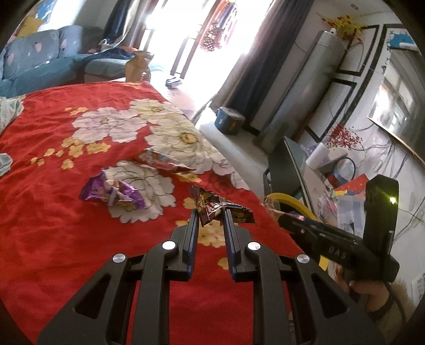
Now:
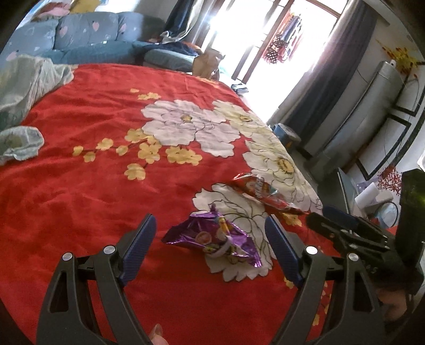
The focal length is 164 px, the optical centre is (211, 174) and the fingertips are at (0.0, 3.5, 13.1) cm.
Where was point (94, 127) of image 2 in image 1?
[42, 143]
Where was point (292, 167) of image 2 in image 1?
[196, 138]
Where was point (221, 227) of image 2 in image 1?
[113, 185]
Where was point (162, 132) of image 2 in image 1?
[85, 135]
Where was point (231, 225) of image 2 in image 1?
[122, 183]
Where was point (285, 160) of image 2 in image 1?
[189, 134]
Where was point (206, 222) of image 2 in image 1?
[99, 180]
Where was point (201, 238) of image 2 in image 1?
[100, 192]
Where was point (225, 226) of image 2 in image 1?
[117, 184]
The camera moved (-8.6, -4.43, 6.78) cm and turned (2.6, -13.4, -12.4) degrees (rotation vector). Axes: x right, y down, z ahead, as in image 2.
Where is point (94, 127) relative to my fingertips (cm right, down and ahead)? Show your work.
In image 1: (42, 143)
Lens distortion: too large to triangulate
Depth by eye: about 16.3 cm
Right of the camera: about -14.8 cm
Down from the camera: about -6.0 cm
Offset = (right, down, depth) - fingertips = (-14.8, -6.0, 16.3) - (0.0, 3.5, 13.1) = (-14.8, -9.5, 3.2) cm
Between the fingers? no
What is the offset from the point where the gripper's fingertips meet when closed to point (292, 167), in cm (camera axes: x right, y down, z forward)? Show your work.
In image 1: (196, 138)
Lens distortion: too large to triangulate
Depth by eye: about 27.5 cm
Right of the camera: about 15.0 cm
Down from the camera: about -1.3 cm
Offset = (right, down, depth) - fingertips = (15.0, -1.3, 27.5) - (0.0, 3.5, 13.1) = (15.0, -4.8, 14.4) cm
Between the fingers? no
